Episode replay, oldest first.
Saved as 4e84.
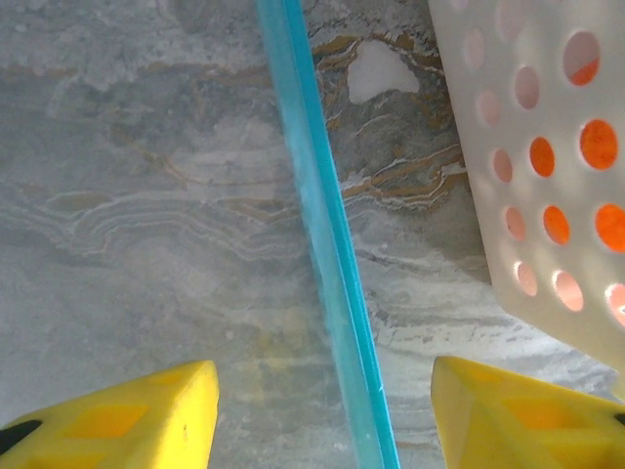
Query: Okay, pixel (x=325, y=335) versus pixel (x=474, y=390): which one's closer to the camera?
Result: pixel (x=474, y=390)
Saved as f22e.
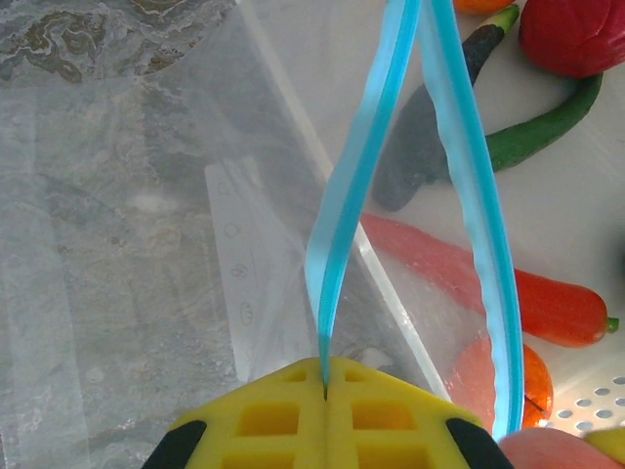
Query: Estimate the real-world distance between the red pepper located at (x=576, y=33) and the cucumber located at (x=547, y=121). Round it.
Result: 0.05 m
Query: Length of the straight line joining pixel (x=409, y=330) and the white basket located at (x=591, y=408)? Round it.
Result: 0.12 m
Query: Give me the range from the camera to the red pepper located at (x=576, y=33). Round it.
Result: 0.22 m
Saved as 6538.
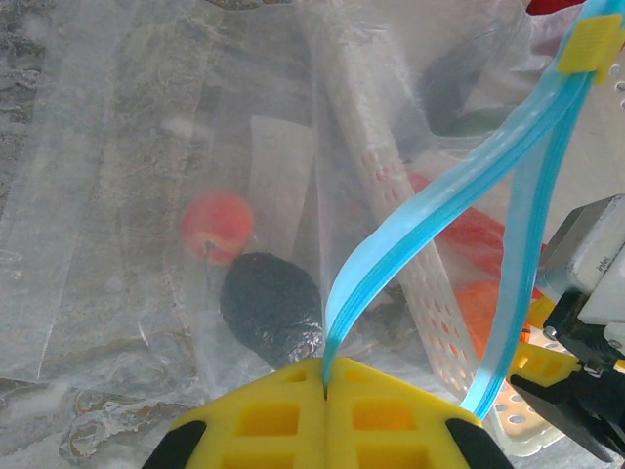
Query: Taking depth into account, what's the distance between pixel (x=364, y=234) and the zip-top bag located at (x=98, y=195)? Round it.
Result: 0.18 m
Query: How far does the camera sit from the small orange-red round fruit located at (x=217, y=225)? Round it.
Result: 0.26 m
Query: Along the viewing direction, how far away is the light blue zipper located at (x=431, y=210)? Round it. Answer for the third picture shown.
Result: 0.09 m
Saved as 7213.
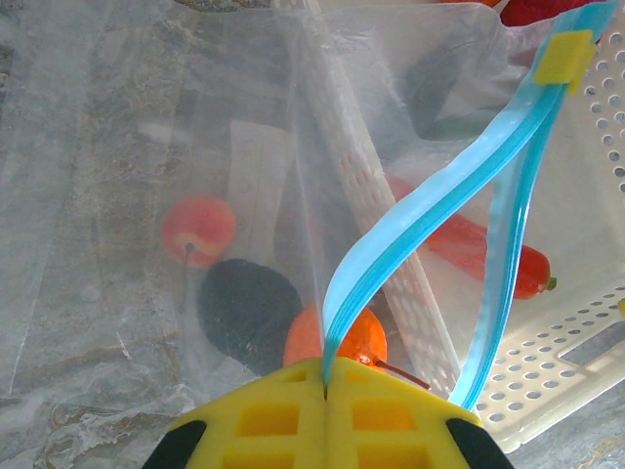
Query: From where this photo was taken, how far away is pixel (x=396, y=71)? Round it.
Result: 0.30 m
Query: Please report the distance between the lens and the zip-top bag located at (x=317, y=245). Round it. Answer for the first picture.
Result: 0.11 m
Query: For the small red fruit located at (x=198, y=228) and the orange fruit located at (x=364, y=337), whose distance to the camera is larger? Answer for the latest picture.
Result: the small red fruit
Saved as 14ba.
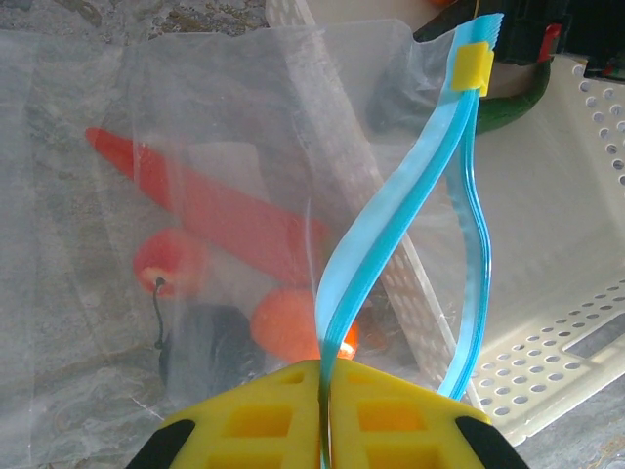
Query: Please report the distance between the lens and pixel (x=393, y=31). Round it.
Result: 0.31 m
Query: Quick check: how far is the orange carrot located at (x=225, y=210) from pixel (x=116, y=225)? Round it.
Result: 0.07 m
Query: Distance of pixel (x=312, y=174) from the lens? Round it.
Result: 0.28 m
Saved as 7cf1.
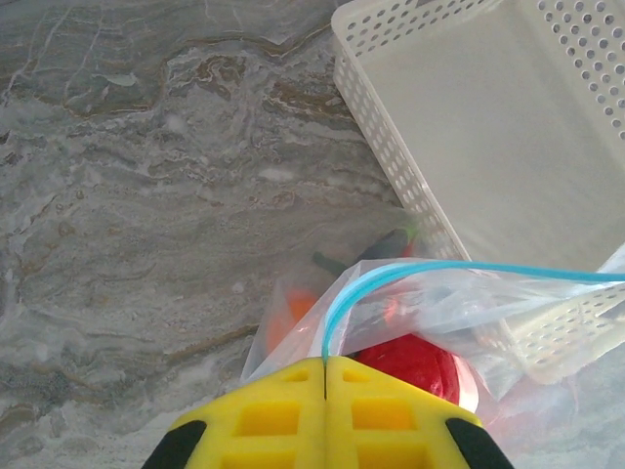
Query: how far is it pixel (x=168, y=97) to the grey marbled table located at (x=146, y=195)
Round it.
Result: 0.10 m
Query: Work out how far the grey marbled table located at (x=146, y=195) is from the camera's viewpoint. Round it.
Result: 0.36 m
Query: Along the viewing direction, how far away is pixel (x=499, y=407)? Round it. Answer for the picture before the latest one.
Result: 0.24 m
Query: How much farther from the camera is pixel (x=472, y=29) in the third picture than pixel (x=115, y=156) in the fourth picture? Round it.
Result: 0.06 m
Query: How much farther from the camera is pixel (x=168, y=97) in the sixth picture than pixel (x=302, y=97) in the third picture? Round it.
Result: 0.10 m
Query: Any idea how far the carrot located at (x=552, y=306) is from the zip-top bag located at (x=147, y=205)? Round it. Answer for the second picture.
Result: 0.26 m
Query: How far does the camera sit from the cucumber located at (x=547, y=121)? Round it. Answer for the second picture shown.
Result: 0.25 m
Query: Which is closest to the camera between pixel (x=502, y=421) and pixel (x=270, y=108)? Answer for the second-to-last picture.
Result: pixel (x=502, y=421)
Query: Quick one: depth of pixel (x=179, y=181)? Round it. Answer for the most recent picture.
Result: 0.37 m
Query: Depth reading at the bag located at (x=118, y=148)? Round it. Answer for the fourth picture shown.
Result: 0.25 m
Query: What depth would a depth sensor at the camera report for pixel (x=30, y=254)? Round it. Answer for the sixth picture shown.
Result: 0.34 m
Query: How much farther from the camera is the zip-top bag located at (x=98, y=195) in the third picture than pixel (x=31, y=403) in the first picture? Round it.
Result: 0.14 m
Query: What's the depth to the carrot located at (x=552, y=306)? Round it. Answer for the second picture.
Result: 0.24 m
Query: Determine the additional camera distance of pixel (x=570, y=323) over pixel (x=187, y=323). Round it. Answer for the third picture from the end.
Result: 0.05 m
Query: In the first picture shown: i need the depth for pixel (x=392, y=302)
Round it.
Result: 0.12 m
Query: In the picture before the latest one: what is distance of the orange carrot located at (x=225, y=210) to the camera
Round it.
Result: 0.27 m
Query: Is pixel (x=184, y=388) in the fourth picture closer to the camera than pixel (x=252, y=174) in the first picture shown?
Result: no
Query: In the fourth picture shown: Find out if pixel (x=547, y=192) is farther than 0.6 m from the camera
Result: no
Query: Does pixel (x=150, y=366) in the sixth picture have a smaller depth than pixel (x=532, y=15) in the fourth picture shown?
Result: no
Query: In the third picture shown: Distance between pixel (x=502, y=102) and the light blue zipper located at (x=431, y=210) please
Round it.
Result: 0.28 m
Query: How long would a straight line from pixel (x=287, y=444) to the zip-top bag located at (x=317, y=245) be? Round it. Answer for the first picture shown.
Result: 0.06 m
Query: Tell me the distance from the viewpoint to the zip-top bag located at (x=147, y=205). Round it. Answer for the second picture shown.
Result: 0.25 m
